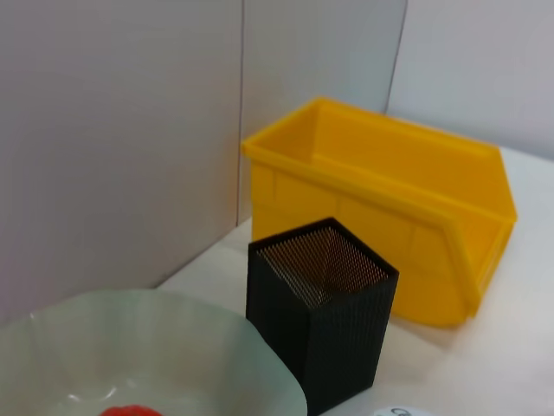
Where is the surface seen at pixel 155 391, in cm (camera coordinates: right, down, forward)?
(-8.0, 12.6, 37.0)

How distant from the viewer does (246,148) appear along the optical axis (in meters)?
0.440

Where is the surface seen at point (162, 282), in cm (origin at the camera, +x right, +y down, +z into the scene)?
(-9.7, 6.5, 47.3)

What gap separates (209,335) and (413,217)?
0.562 ft

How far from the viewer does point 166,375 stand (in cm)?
37.3

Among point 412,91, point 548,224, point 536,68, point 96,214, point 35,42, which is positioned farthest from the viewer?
point 412,91

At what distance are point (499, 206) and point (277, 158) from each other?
0.703ft

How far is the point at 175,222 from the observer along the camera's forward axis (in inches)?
17.91

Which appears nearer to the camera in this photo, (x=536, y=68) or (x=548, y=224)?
(x=548, y=224)

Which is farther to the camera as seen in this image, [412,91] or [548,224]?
[412,91]

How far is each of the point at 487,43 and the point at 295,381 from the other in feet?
1.938

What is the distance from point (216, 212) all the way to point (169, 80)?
0.514 ft

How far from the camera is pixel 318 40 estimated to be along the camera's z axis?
1.844 feet

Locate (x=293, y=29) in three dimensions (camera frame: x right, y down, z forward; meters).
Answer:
(0.022, -0.175, 0.510)

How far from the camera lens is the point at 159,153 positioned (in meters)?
0.405

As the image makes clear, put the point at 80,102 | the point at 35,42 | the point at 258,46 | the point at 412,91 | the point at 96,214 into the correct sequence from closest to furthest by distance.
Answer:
the point at 35,42
the point at 80,102
the point at 96,214
the point at 258,46
the point at 412,91

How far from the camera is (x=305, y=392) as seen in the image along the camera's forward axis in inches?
13.47

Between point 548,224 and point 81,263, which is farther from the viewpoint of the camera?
point 548,224

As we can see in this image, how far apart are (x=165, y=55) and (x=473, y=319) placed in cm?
33.2

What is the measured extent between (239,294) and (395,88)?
49.1cm

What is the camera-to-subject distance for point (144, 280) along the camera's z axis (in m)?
0.448

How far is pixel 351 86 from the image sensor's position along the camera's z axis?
68.0 centimetres

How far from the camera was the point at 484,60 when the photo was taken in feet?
2.420
